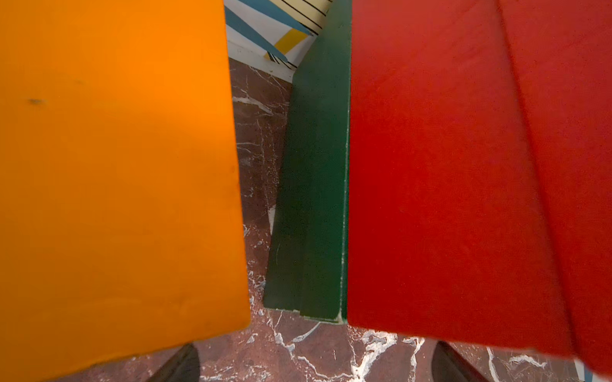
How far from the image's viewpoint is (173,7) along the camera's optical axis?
129 mm

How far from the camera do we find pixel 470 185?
0.090 meters

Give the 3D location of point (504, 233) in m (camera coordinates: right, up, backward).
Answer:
(0.061, -0.012, -0.077)

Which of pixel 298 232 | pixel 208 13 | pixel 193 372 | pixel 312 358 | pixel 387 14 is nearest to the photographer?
pixel 193 372

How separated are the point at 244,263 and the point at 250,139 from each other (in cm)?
17.6

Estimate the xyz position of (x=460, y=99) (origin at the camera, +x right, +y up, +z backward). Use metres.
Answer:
(0.061, 0.034, -0.102)

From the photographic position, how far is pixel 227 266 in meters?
0.106

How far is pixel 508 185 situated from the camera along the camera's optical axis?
0.079m

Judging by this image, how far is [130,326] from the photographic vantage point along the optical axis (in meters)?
0.086

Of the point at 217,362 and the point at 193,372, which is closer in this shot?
the point at 193,372

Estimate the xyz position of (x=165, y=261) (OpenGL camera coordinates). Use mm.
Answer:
(-51, -24, -96)

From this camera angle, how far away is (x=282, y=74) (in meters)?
0.337

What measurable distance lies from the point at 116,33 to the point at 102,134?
0.141ft

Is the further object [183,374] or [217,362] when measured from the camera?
[217,362]

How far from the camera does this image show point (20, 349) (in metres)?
0.073

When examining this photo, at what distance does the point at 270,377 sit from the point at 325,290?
12.3cm

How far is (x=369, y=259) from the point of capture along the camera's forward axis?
122mm

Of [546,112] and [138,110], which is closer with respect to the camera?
[546,112]

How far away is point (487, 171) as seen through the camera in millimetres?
86

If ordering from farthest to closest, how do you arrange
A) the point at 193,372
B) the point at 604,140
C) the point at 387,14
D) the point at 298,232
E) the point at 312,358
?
the point at 312,358, the point at 298,232, the point at 387,14, the point at 193,372, the point at 604,140

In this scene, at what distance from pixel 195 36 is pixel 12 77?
0.068 m

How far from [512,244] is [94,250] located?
0.132 meters

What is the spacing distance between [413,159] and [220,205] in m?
0.086
